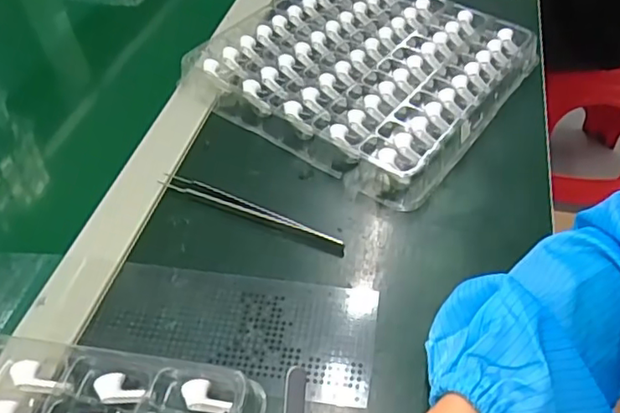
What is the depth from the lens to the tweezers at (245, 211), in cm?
44.1
